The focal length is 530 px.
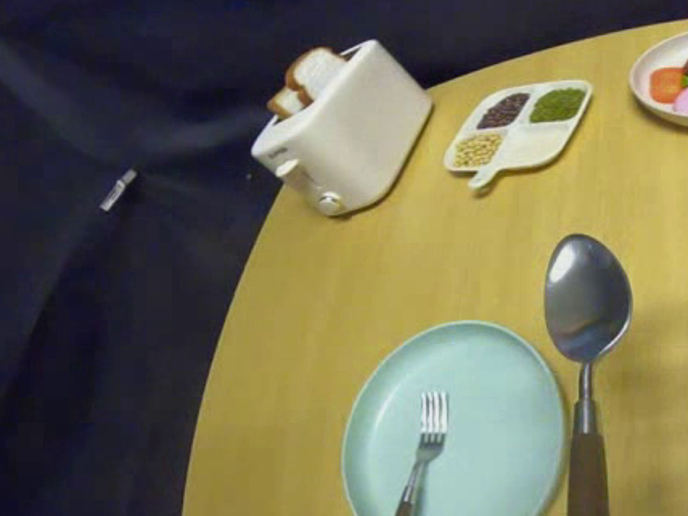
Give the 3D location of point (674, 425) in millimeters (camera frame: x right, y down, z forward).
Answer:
(201, 117, 262)

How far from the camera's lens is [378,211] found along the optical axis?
668mm

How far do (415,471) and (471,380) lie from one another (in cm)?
9.4

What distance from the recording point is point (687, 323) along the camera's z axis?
0.299 m

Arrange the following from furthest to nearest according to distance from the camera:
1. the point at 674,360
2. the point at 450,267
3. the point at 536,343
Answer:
the point at 450,267 > the point at 536,343 > the point at 674,360

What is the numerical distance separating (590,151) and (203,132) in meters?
0.873

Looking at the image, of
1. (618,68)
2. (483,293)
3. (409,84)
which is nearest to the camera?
(483,293)

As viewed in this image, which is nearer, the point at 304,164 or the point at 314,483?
the point at 314,483

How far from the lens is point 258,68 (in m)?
0.942

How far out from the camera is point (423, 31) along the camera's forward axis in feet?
2.574

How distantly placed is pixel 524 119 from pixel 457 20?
0.306m

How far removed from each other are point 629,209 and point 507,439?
24.4 centimetres

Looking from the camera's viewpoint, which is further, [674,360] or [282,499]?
[282,499]

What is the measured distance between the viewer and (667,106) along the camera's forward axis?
0.442 metres

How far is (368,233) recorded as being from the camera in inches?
25.48

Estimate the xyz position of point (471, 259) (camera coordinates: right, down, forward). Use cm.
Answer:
(12.1, 0.2, 49.2)

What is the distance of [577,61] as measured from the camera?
2.096 feet

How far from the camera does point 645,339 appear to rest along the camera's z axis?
315 mm

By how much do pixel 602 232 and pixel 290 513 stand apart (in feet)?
1.388

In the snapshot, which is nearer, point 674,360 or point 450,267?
point 674,360

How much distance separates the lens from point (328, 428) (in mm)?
493

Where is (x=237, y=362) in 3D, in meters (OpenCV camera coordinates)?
(-0.150, 0.146, 0.696)

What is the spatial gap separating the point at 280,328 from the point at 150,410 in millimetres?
506
